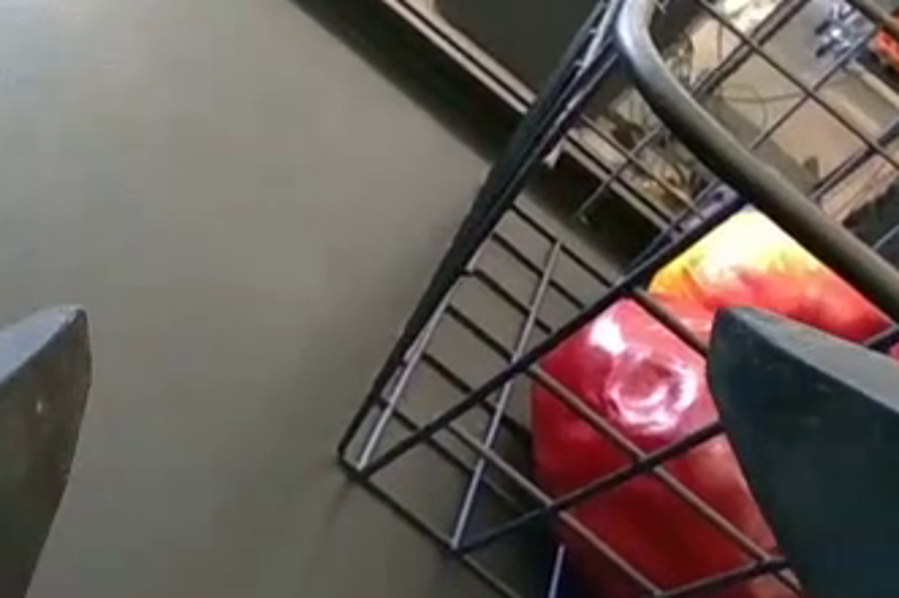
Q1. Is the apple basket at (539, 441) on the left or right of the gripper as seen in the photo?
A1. Right

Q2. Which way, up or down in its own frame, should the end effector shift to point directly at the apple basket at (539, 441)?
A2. Down

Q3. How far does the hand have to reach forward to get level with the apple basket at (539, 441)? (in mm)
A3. 93 mm

